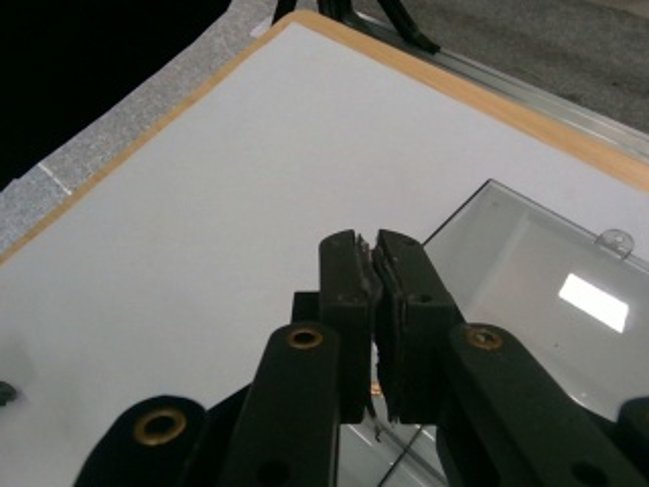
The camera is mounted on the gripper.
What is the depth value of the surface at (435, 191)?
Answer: 32.8 centimeters
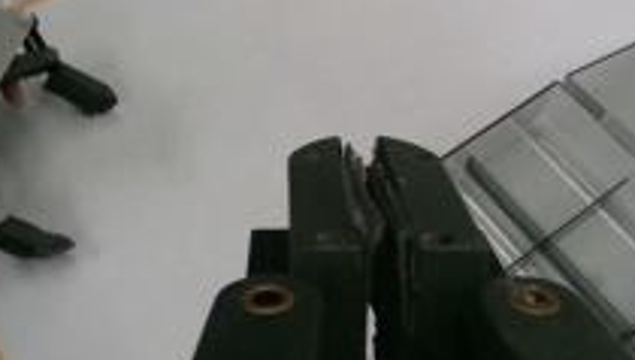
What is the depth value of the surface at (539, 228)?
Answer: 36.4 centimeters
